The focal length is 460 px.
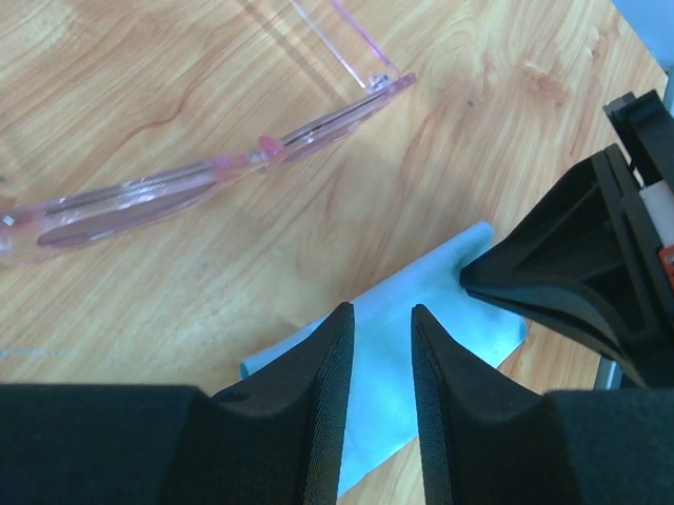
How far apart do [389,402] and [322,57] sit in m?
0.154

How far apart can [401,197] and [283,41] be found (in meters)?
0.086

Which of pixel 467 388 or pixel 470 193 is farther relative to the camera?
pixel 470 193

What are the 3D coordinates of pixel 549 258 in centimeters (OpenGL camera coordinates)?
(8.0, -0.2, -16.5)

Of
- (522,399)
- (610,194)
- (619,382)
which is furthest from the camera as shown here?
(619,382)

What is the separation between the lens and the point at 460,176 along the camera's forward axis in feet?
0.762

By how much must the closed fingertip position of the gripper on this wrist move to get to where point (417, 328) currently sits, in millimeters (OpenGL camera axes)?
(7, 0, 30)

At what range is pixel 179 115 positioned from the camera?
173 millimetres

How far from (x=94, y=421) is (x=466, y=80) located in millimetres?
260

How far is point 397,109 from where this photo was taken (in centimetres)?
22.3

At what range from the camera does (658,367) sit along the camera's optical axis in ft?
0.315

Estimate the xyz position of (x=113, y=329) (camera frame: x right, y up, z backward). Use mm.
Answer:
(-69, -24, -147)

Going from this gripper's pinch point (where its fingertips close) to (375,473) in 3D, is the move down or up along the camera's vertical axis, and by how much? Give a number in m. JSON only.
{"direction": "down", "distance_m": 0.066}

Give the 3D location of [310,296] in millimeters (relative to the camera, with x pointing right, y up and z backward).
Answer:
(-10, -17, -180)

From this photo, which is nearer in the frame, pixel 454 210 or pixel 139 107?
pixel 139 107

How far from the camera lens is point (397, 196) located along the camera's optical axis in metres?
0.211

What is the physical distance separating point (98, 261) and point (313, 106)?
0.106 m

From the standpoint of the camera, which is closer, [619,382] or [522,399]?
[522,399]

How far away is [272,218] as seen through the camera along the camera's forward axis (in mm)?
180

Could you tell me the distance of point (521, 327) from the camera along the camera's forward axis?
223 millimetres

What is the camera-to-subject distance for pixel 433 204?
0.219 metres

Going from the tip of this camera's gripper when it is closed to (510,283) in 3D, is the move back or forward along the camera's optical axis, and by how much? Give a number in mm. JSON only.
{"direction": "forward", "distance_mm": 22}

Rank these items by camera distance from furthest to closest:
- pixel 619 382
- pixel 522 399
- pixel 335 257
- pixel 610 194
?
1. pixel 619 382
2. pixel 335 257
3. pixel 610 194
4. pixel 522 399

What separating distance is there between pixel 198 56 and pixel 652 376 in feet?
0.605

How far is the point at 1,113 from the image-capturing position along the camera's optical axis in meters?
0.148

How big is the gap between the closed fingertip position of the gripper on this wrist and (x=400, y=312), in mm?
46

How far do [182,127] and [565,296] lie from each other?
0.478 ft
